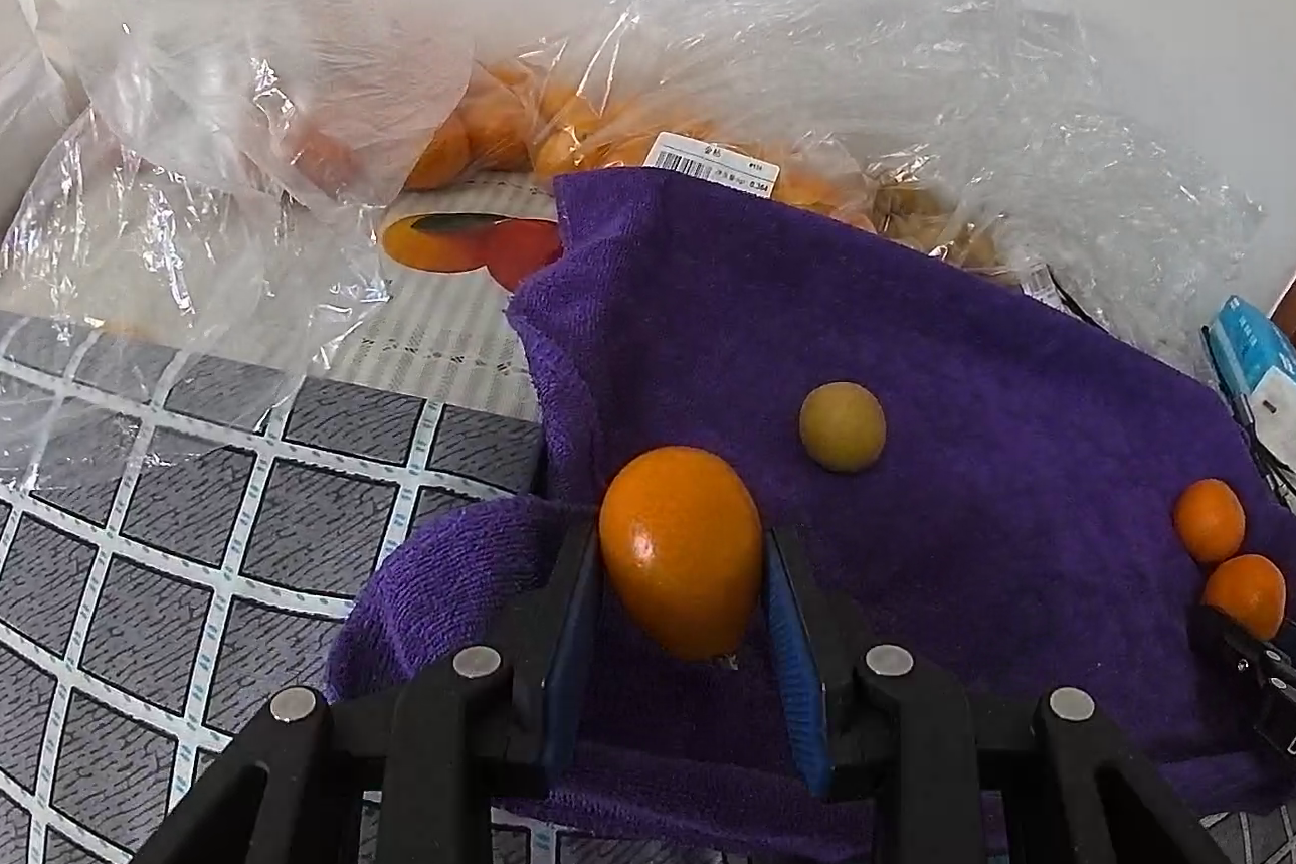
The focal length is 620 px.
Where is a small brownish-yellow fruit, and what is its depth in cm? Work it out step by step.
Position in the image: (843, 420)
Opposite edges: (842, 382), (842, 472)
Size in the image = 472 − 382 = 90 px
Physical size ≈ 2.6 cm
Depth = focal length × physical size ÷ size in the image = 620 × 2.6 ÷ 90 = 17.9 cm
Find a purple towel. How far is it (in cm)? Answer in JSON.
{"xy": [1010, 543], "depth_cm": 18.2}
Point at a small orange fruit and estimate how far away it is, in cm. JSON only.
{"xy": [1194, 521], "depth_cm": 19.5}
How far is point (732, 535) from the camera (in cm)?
10.5
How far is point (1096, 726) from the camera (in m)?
0.06
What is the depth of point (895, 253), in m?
0.23
